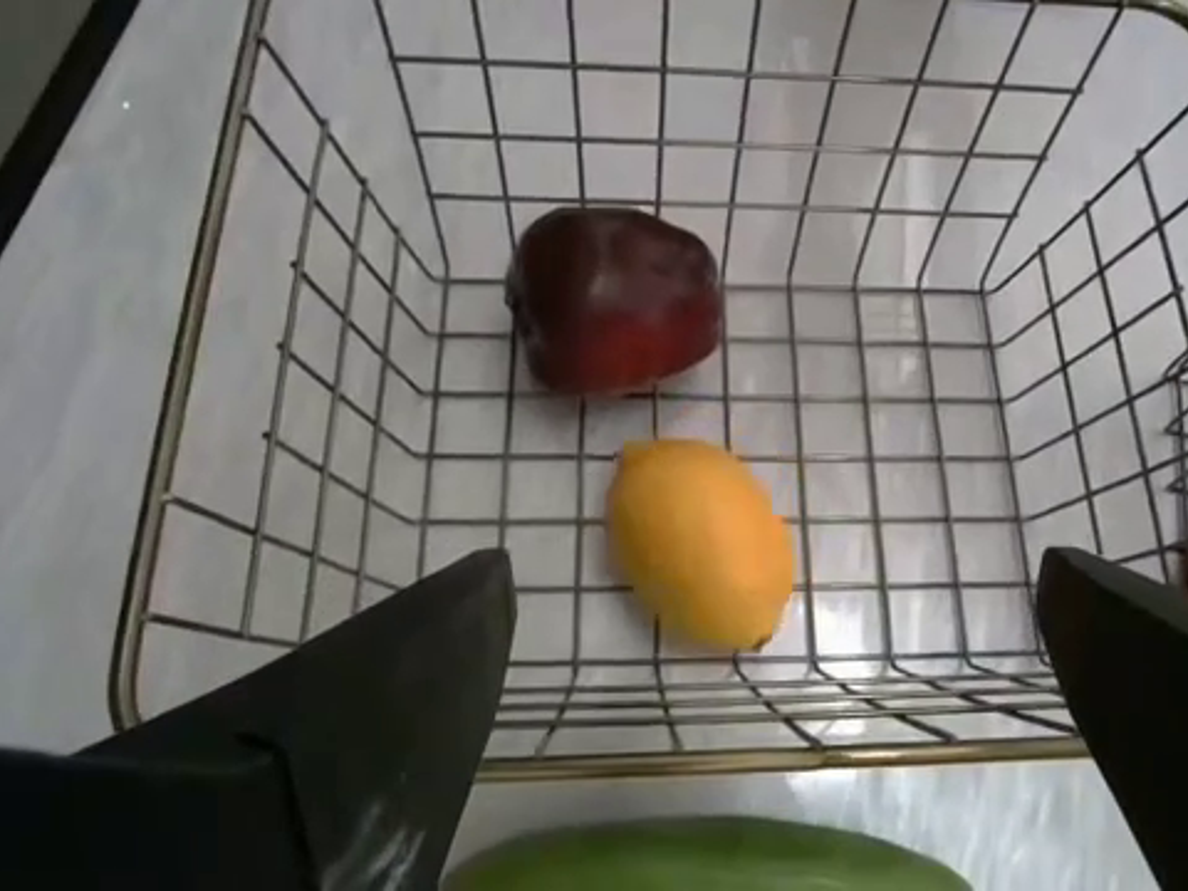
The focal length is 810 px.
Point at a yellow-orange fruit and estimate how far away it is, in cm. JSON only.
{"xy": [699, 538], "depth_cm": 25.9}
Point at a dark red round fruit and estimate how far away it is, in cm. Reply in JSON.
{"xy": [619, 295], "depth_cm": 27.4}
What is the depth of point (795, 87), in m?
0.398
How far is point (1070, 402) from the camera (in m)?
0.341
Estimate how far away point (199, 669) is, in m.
0.275
